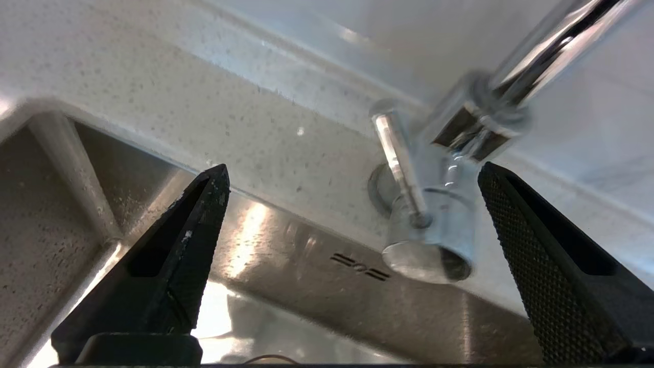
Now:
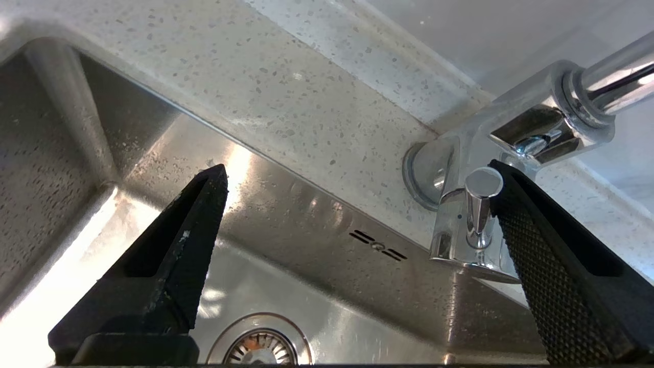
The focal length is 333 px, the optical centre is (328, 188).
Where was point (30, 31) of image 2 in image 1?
[33, 108]
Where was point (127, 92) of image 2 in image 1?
[115, 149]
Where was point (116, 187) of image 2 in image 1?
[120, 243]
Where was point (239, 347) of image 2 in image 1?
out of view
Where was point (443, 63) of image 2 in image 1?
[392, 90]
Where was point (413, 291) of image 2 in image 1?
[408, 314]
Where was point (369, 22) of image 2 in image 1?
[321, 65]
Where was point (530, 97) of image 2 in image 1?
[451, 105]
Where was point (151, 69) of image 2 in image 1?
[132, 126]
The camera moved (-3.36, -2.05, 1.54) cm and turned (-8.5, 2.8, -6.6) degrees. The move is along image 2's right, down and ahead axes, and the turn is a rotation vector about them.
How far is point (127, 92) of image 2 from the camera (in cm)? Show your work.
In image 1: (115, 149)
Lens distortion: small
Without the rotation = (115, 149) rotated by (8.5, -2.8, 6.6) degrees = (92, 68)
Parallax in x = 92 - 127 = -35 px
Pixels from centre = 92 - 328 = -236 px
Depth = (focal length * move right - pixels from centre * move ahead) / parallax = (333 * (-3.36) - (-236) * 1.54) / (-35) = (-1118.88 - (-363.44)) / (-35) = -755.44 / (-35) = 21.6 cm
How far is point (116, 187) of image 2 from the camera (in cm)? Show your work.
In image 1: (120, 243)
Lens distortion: small
Without the rotation = (120, 243) rotated by (8.5, -2.8, 6.6) degrees = (96, 168)
Parallax in x = 96 - 116 = -20 px
Pixels from centre = 96 - 328 = -232 px
Depth = (focal length * move right - pixels from centre * move ahead) / parallax = (333 * (-3.36) - (-232) * 1.54) / (-20) = (-1118.88 - (-357.28)) / (-20) = -761.6 / (-20) = 38.1 cm
